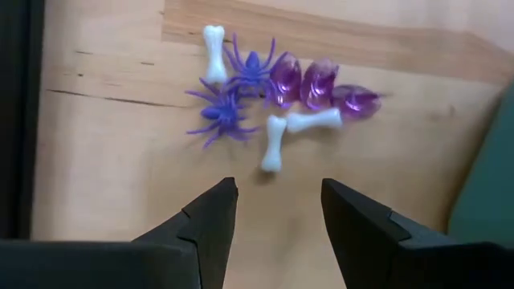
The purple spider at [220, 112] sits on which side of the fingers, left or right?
Left
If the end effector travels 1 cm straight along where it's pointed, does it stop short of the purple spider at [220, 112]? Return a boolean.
True
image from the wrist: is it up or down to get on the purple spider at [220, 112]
Up
